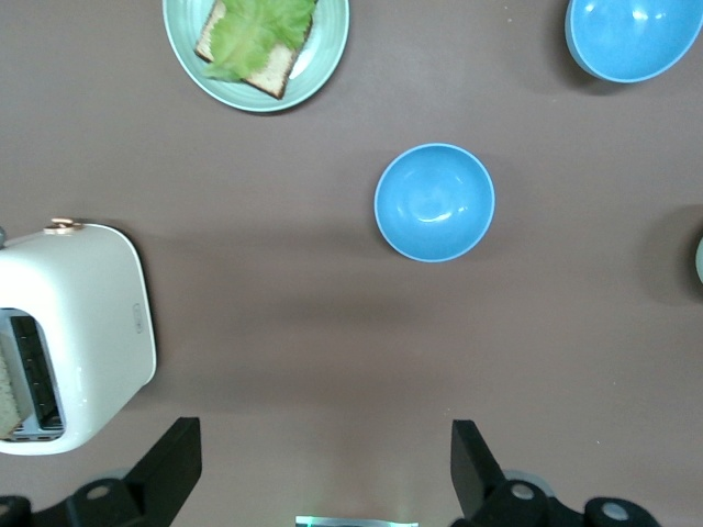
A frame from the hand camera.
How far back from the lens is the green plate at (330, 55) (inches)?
18.6 in
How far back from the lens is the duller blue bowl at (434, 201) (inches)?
20.3 in
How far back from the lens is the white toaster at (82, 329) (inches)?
16.7 in
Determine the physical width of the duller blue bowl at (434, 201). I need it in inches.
5.4 in
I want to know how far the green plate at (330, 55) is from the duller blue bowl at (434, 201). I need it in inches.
8.0 in
